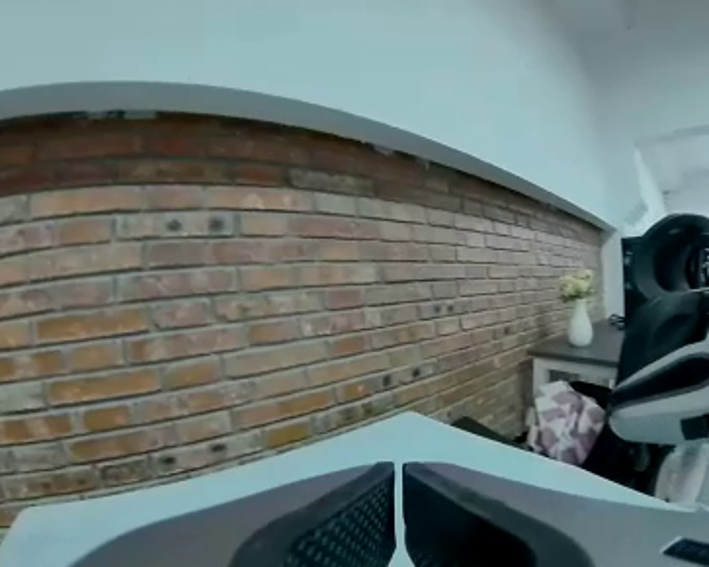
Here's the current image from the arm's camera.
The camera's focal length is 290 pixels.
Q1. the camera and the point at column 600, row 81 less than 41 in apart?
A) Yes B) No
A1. B)

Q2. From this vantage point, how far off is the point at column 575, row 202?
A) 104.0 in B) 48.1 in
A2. B)

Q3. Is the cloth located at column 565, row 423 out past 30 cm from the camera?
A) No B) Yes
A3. B)

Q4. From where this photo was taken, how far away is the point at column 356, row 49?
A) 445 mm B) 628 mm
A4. B)

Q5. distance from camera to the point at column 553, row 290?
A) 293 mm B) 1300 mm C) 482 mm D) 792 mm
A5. B)

